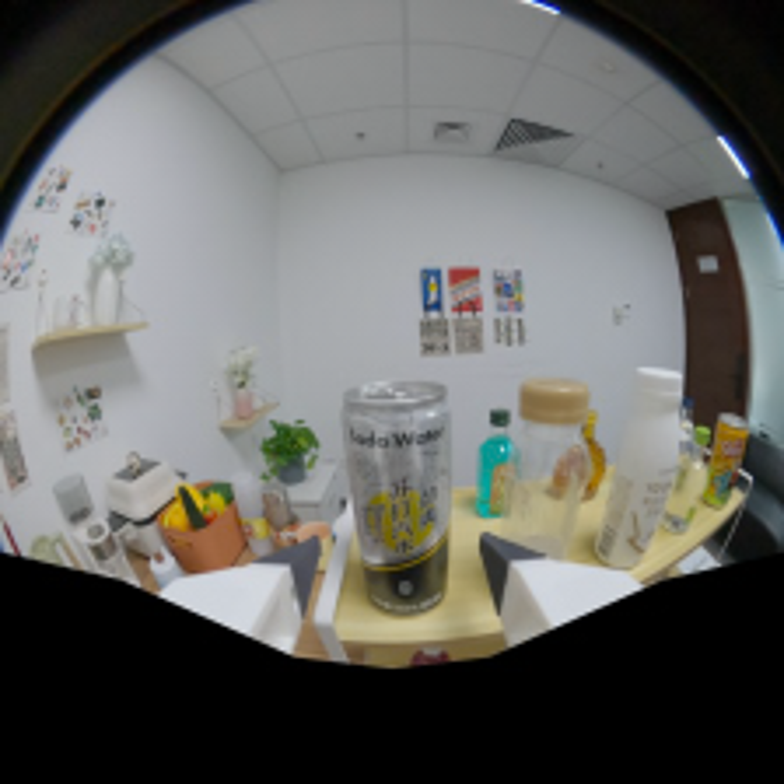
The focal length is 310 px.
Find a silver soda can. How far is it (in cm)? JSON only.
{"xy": [397, 435], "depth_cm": 12.9}
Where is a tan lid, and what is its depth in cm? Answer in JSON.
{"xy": [547, 400], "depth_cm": 13.2}
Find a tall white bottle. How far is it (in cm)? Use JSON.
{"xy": [645, 467], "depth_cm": 13.8}
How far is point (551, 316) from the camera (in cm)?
184.9
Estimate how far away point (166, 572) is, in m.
0.398
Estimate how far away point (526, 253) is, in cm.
177.1
